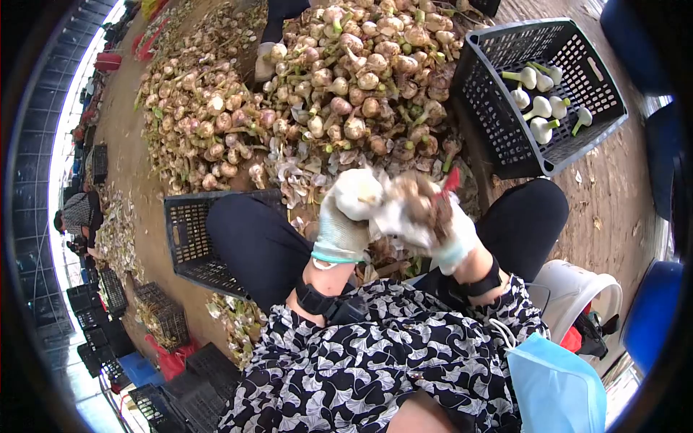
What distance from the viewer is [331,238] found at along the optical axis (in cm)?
27.7

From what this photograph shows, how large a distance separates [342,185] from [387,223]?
82 mm

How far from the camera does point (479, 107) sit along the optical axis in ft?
1.37

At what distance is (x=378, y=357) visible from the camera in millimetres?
190

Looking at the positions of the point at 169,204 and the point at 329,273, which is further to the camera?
the point at 169,204

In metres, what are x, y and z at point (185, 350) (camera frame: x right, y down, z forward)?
(-1.051, 0.913, 0.901)

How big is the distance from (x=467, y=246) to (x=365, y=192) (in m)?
0.14

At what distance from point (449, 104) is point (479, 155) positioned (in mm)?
170

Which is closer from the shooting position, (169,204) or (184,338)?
(169,204)

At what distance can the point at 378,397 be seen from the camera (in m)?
0.14

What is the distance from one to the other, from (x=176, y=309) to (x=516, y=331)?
1609mm

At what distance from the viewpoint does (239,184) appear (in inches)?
29.89

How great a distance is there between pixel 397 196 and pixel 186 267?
0.85 m

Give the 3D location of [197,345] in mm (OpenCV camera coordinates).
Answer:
(-960, 867, 949)

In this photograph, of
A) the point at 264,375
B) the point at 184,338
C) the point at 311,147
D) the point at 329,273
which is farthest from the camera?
the point at 184,338

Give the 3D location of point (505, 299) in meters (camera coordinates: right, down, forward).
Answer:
(0.213, 0.125, 0.229)

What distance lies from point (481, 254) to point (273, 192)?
1.824ft

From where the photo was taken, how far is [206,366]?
2.342 ft

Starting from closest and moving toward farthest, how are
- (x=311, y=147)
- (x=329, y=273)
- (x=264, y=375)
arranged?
1. (x=264, y=375)
2. (x=329, y=273)
3. (x=311, y=147)

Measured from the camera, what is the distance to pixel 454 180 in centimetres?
58.1

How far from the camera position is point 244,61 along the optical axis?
0.73 m

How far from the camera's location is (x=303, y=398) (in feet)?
0.47
